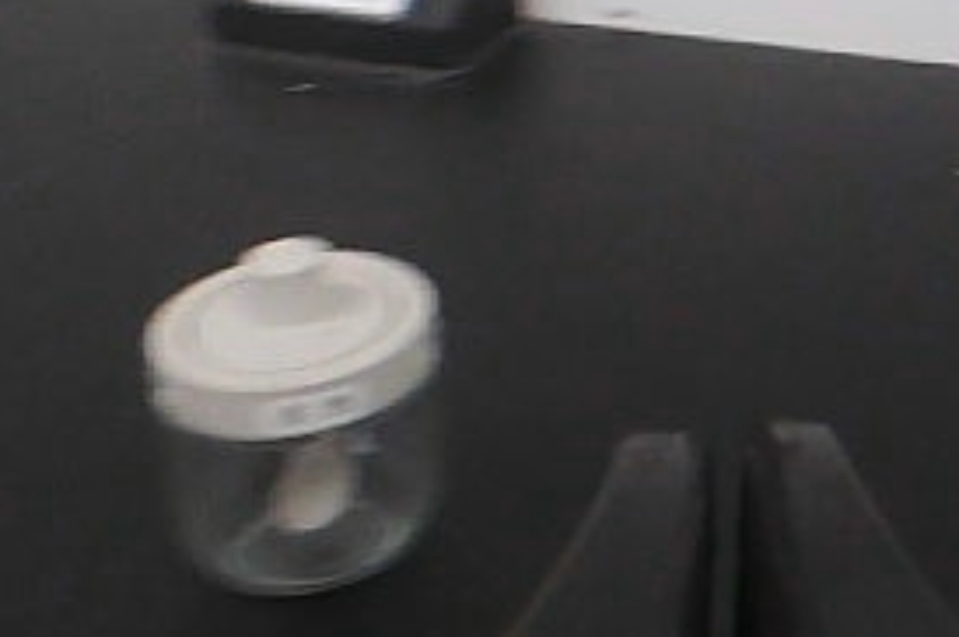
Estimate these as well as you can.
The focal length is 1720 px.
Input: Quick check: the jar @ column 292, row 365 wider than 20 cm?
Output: No
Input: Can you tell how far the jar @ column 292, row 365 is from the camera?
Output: Depth: 48.5 cm.
